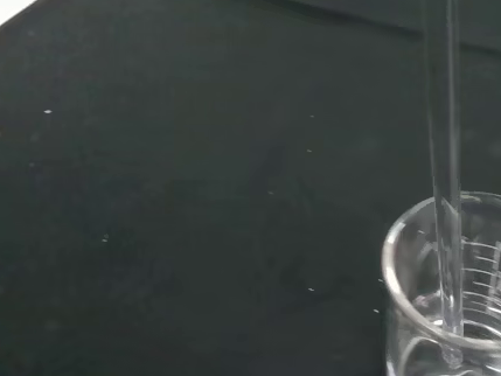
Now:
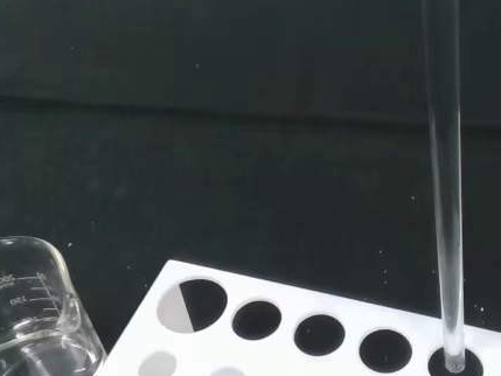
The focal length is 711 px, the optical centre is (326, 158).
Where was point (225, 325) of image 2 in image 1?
out of view
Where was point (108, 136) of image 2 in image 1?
[479, 83]
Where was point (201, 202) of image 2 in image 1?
out of view
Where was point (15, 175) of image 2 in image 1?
[380, 108]
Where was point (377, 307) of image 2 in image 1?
out of view
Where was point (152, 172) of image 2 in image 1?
out of view
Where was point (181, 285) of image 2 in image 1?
out of view
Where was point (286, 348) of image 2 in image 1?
out of view
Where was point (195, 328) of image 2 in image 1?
out of view
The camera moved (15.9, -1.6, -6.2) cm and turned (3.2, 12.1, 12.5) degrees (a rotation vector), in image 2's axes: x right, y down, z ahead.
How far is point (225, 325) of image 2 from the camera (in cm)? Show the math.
Same point in image 1: out of view, so can't triangulate
Depth ≈ 30.5 cm
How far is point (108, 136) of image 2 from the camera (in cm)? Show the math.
Same point in image 1: (479, 83)
Lens distortion: small
With the camera's turn undone = (479, 83) rotated by (-3.2, -12.1, -12.5) degrees = (312, 110)
Disparity in x = 312 − 108 = 204 px
Pixels from centre = 312 − 326 = -14 px
Depth = (focal length × move right − pixels from centre × move ahead) / disparity = (711 × 15.9 − (-14) × (-6.2)) / 204 = (11304.9 − 86.8) / 204 = 11218.1 / 204 = 55.0 cm
